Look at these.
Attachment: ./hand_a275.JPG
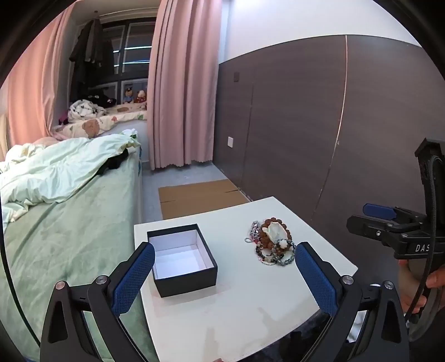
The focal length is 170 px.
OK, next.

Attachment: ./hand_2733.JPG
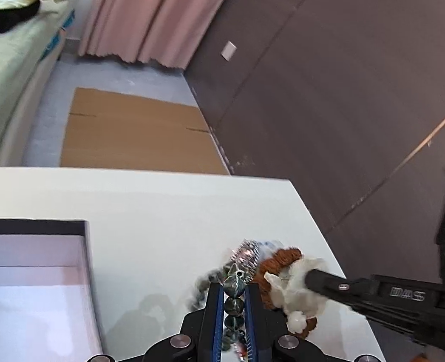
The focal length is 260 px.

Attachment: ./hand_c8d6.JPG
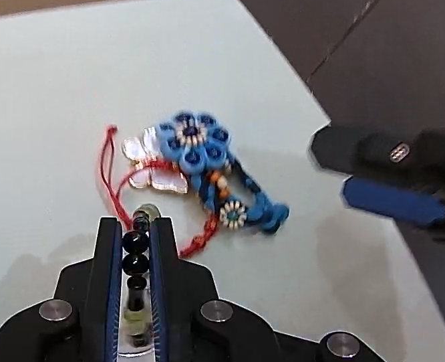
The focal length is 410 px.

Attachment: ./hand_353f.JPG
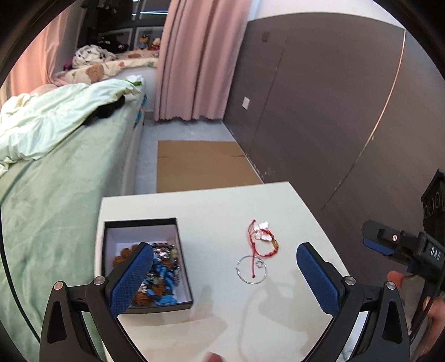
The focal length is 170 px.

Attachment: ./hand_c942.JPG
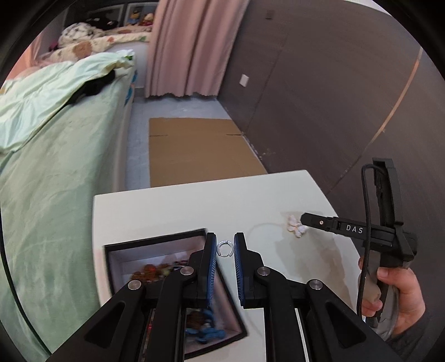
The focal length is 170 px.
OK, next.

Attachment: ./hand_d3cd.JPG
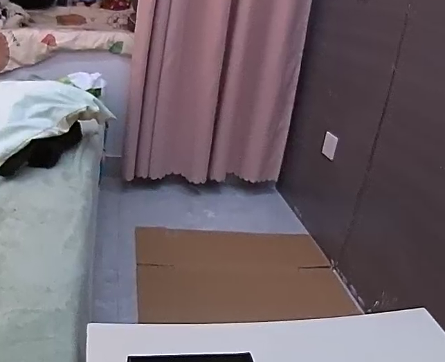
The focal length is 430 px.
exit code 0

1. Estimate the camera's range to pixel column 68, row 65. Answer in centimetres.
About 165.3 cm from the camera.
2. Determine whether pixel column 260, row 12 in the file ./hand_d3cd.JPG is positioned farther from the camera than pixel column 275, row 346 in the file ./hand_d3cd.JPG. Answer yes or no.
Yes.
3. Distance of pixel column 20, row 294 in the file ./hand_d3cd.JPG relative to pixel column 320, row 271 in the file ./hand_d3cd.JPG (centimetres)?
Looks like 115.1 cm.
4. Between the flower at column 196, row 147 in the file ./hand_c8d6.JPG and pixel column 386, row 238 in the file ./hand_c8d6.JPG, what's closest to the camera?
Going with the flower at column 196, row 147 in the file ./hand_c8d6.JPG.
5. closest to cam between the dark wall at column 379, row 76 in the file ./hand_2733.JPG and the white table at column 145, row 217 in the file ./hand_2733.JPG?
The white table is nearer.
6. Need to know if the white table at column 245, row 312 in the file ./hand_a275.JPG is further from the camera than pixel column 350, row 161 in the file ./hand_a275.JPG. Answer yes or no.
No.
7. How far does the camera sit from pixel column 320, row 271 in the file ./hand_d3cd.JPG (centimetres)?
The camera is 142.0 cm from pixel column 320, row 271 in the file ./hand_d3cd.JPG.
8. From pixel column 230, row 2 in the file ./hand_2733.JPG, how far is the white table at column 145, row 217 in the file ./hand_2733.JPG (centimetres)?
I get 153.4 cm.
